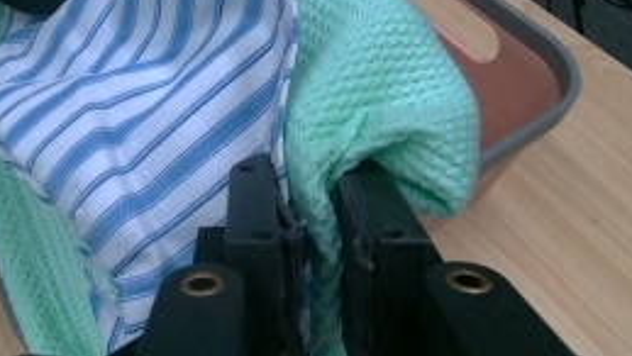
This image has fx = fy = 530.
**Question:** Is pixel [220, 213] in front of pixel [69, 76], as seen from the camera?
**Answer:** Yep

**Question:** hey which is further back, pixel [450, 164] or pixel [547, 293]
**Answer:** pixel [547, 293]

**Question:** Please report the distance between the lens and pixel [325, 96]. Report lengths in cm. A rough figure will do. Leave out the unit.
**Answer:** 9

